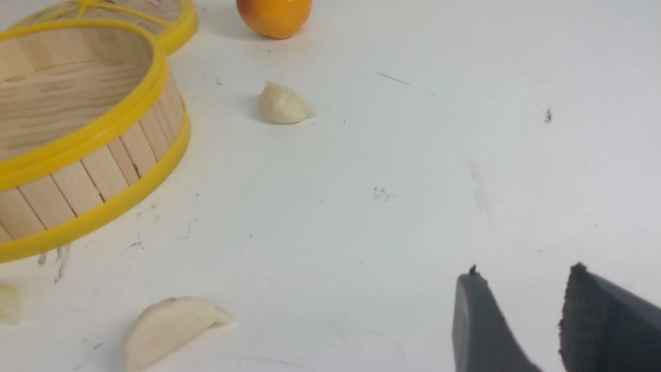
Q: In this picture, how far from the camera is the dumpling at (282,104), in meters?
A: 0.377 meters or so.
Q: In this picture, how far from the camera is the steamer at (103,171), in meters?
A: 0.302 meters or so.
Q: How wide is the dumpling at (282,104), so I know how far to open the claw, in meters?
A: Something like 0.029 meters.
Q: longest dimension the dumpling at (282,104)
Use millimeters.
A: It's 47 millimeters long.
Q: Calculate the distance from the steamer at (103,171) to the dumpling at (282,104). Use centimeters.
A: roughly 14.2 centimeters
